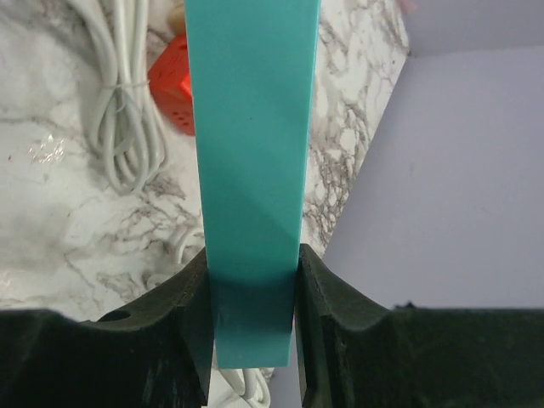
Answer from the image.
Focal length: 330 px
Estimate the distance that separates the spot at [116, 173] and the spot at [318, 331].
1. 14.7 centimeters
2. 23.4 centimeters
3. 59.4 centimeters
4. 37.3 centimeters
2
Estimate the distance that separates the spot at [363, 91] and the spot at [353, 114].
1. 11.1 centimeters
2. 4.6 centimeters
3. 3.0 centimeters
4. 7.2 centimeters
2
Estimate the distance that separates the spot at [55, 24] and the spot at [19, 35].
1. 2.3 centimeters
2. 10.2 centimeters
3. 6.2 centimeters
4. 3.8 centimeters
1
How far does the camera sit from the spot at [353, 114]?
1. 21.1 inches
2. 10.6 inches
1
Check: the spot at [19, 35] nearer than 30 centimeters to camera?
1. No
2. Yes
2
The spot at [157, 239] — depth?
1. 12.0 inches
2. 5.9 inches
1
